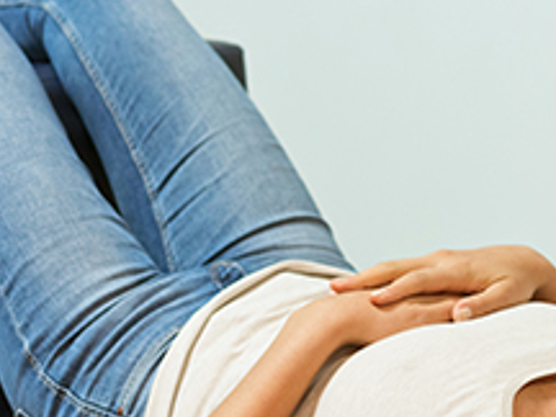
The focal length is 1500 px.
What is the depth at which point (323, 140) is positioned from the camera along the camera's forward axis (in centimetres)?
307

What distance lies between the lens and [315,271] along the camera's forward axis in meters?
1.60

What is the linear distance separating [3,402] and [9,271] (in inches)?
11.5

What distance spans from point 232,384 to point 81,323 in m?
0.21

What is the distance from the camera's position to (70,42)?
188 centimetres

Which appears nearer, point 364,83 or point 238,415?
point 238,415

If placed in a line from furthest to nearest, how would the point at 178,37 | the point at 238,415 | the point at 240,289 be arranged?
the point at 178,37 > the point at 240,289 > the point at 238,415

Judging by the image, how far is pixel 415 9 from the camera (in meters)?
2.85

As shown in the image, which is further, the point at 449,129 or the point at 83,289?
the point at 449,129

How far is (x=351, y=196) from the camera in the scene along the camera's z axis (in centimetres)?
306

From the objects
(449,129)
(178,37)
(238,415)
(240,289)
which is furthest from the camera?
(449,129)

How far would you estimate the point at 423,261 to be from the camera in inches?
58.5

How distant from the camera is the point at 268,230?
170 cm

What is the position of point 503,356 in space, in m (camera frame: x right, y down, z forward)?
(0.20, 0.13, 1.33)

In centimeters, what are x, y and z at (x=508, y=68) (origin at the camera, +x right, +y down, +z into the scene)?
(42, -26, 272)

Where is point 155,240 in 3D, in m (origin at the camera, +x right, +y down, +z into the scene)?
(-0.14, 0.04, 1.80)

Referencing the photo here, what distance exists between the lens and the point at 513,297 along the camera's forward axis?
1.50 meters

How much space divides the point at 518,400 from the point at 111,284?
492mm

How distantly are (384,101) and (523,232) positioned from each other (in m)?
0.39

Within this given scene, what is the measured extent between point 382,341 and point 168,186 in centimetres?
44

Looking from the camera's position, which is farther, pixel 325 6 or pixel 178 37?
pixel 325 6

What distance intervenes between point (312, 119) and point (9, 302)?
1516mm

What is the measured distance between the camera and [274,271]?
157 centimetres
